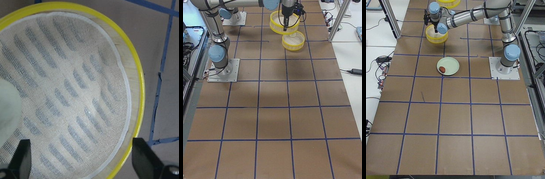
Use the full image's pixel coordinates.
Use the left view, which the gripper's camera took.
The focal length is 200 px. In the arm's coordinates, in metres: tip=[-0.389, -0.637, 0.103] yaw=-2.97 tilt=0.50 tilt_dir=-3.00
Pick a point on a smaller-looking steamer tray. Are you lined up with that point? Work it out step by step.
Smaller-looking steamer tray: pixel (138, 95)
Spot straight below the gripper: (38, 115)
Error right in the image: about 0.124 m
Error up in the image: about 0.015 m
Image right, in the arm's axes = (cos(yaw), sin(yaw)) = (cos(-2.97), sin(-2.97)) = (-0.985, -0.171)
Image up, in the arm's axes = (-sin(yaw), cos(yaw)) = (0.171, -0.985)
Move = error right * image right + error up * image up = 0.124 * (-0.985, -0.171) + 0.015 * (0.171, -0.985) = (-0.120, -0.036) m
Target = tip + move = (-0.389, -0.637) + (-0.120, -0.036) = (-0.509, -0.673) m
Length of the move = sqrt((-0.120)^2 + (-0.036)^2) = 0.125 m
Lined up (within 0.02 m)? 0.125 >= 0.02, so no
